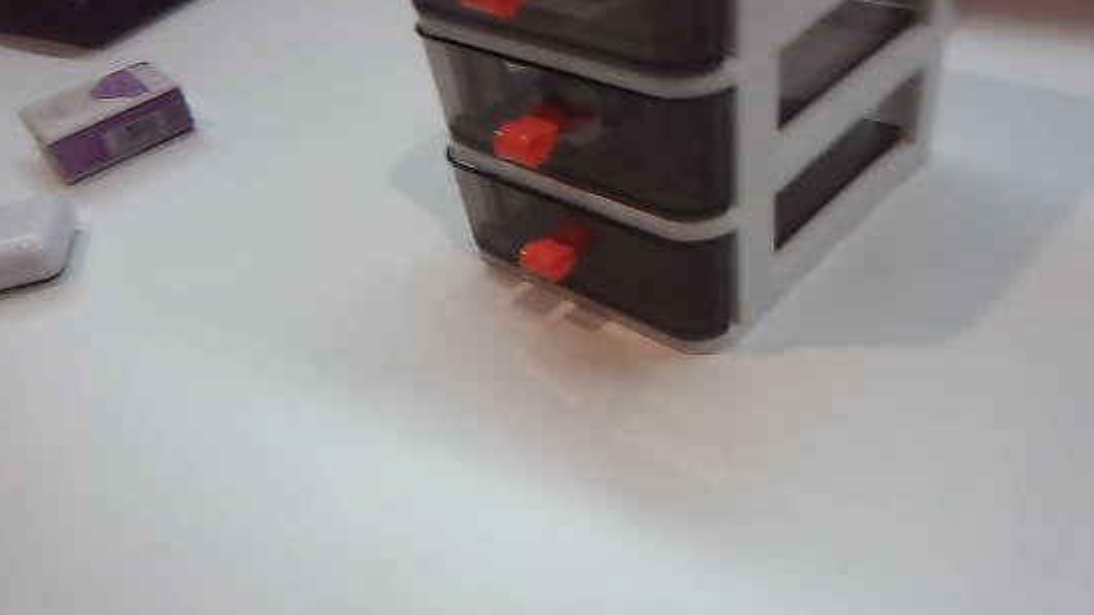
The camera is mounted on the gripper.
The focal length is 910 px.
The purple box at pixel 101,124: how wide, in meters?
Best guess: 0.046 m.
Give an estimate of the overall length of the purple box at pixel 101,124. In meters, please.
My estimate is 0.075 m.
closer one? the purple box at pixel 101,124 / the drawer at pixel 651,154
Going with the drawer.
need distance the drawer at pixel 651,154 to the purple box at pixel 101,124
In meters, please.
Best guess: 0.352 m.
